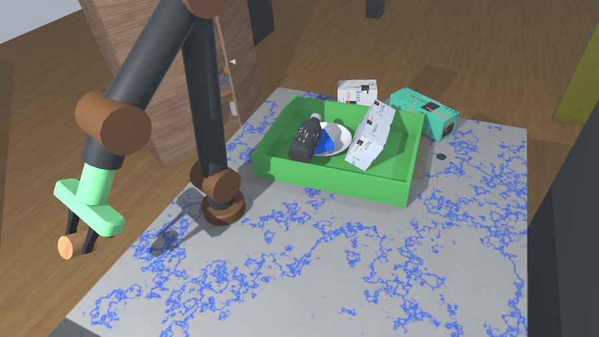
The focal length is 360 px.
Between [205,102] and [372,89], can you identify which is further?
[372,89]

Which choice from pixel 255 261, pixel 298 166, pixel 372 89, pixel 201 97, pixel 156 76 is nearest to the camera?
pixel 156 76

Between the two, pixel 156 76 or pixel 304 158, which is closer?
pixel 156 76

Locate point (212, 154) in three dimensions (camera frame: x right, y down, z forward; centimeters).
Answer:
(-18.2, -2.9, 75.8)

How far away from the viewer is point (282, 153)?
1.047 m

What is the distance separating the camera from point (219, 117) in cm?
72.6

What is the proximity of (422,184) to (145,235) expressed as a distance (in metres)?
0.690

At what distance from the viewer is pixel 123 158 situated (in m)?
0.590

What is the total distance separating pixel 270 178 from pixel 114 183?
1541mm

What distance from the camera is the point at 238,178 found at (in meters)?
0.824

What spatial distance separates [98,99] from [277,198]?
48.3 cm

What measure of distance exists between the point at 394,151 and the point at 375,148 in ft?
0.456

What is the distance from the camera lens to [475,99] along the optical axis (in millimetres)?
2515

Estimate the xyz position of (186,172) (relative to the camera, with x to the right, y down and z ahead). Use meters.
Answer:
(-0.676, 0.022, 2.166)

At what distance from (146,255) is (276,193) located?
1.098 ft

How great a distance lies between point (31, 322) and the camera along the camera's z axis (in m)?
1.522

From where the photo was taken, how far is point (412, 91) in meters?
1.115

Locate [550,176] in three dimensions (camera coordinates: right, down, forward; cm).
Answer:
(133.5, 4.1, 193.2)

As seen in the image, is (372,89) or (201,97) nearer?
(201,97)

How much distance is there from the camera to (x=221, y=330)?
67.9 cm

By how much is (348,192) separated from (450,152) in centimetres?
33.2

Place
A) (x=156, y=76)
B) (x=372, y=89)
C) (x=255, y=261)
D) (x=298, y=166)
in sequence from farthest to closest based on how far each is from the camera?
(x=372, y=89) > (x=298, y=166) > (x=255, y=261) > (x=156, y=76)

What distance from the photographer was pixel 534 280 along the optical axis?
42.71 inches
